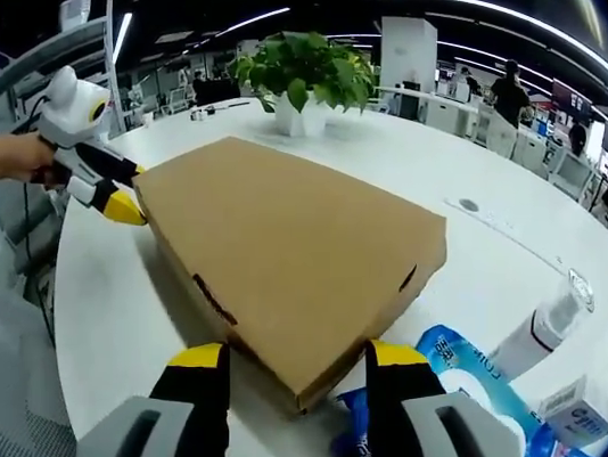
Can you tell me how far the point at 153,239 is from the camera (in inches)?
11.03

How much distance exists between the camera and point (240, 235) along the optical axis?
13.7 cm

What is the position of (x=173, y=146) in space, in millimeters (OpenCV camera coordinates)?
(-398, -258, 631)

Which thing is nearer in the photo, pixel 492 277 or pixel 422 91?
pixel 492 277

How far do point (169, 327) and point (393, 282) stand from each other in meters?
0.192

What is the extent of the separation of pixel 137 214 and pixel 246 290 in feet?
0.548

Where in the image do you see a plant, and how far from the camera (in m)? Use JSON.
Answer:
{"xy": [303, 70], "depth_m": 0.457}

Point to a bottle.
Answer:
(540, 324)

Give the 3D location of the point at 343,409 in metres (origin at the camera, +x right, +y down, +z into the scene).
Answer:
(0.029, 0.126, 0.131)

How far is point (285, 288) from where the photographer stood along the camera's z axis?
0.352ft

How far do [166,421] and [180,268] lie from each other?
101mm

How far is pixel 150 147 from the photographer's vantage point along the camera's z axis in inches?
26.40

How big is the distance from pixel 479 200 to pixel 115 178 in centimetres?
57.9

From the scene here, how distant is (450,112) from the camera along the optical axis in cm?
222.0

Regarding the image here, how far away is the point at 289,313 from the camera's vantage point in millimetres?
97

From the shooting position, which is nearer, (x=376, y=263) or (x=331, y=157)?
(x=376, y=263)

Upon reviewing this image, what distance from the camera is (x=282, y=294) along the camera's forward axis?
10.5 centimetres

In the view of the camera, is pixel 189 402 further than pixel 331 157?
No

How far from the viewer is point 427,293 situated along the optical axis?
0.211 meters
